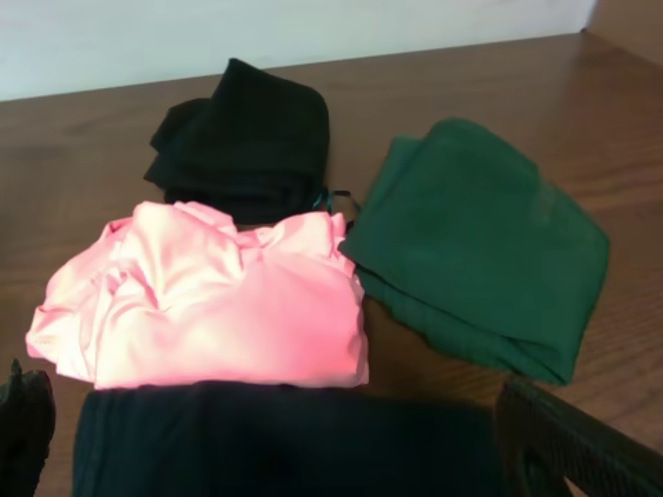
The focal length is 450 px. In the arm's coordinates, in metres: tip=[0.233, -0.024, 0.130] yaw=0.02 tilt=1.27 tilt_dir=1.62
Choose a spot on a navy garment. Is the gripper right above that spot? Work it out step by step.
Navy garment: pixel (210, 436)
Where the gripper would land: below the picture
Error right in the picture ≈ -0.038 m
Error up in the picture ≈ 0.044 m
Picture right, in the arm's axes = (cos(yaw), sin(yaw)) = (cos(0.02), sin(0.02)) = (1.000, 0.020)
Picture up, in the arm's axes = (-sin(yaw), cos(yaw)) = (-0.020, 1.000)
Move = error right × picture right + error up × picture up = -0.038 × (1.000, 0.020) + 0.044 × (-0.020, 1.000) = (-0.039, 0.043) m
Goal = tip + move = (0.233, -0.024) + (-0.039, 0.043) = (0.194, 0.019) m
Distance to move = √((-0.039)² + 0.043²) = 0.058 m
Lined up (within 0.02 m)? 0.058 ≥ 0.02, so no
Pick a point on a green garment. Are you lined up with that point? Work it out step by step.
Green garment: pixel (474, 246)
Where the gripper would land: below the picture
Error right in the picture ≈ 0.101 m
Error up in the picture ≈ 0.131 m
Picture right, in the arm's axes = (cos(yaw), sin(yaw)) = (cos(0.02), sin(0.02)) = (1.000, 0.020)
Picture up, in the arm's axes = (-sin(yaw), cos(yaw)) = (-0.020, 1.000)
Move = error right × picture right + error up × picture up = 0.101 × (1.000, 0.020) + 0.131 × (-0.020, 1.000) = (0.098, 0.133) m
Goal = tip + move = (0.233, -0.024) + (0.098, 0.133) = (0.331, 0.109) m
Distance to move = √(0.098² + 0.133²) = 0.165 m
Lined up (within 0.02 m)? 0.165 ≥ 0.02, so no
